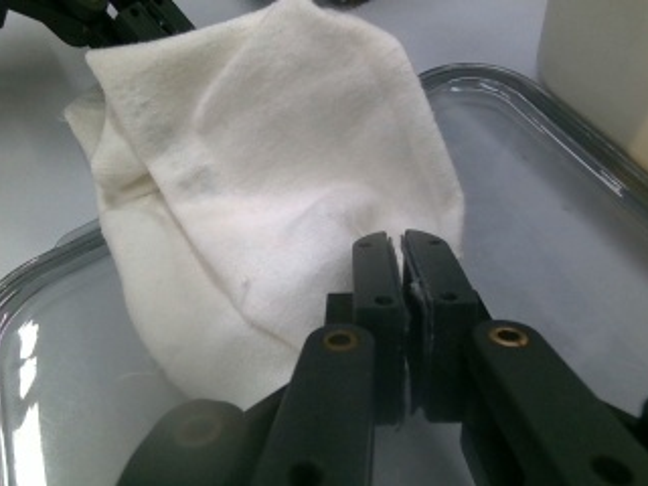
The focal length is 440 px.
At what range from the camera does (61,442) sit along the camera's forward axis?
118 mm

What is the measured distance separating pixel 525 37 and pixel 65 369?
0.195 m

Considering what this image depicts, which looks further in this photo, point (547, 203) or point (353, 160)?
point (547, 203)

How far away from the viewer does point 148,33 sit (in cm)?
14.4

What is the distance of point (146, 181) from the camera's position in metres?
0.118

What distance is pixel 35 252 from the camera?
0.502 feet

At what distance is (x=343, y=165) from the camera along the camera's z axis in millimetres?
108

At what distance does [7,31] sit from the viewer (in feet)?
0.750

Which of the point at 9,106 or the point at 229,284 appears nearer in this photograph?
the point at 229,284

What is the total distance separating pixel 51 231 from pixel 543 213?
162 millimetres

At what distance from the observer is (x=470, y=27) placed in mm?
176

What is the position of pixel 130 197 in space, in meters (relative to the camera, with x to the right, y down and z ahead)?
(-0.051, -0.012, 0.120)

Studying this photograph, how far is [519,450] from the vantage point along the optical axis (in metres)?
0.049

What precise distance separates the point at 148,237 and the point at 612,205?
0.131 m

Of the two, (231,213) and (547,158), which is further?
(547,158)

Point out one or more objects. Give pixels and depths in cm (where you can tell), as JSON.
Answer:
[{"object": "white cloth", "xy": [274, 173], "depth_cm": 10.9}, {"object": "clear tray", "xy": [576, 264]}]

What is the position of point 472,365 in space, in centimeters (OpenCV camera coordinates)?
(2.2, 1.8, 6.2)

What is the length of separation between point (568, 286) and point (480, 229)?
2.9 cm
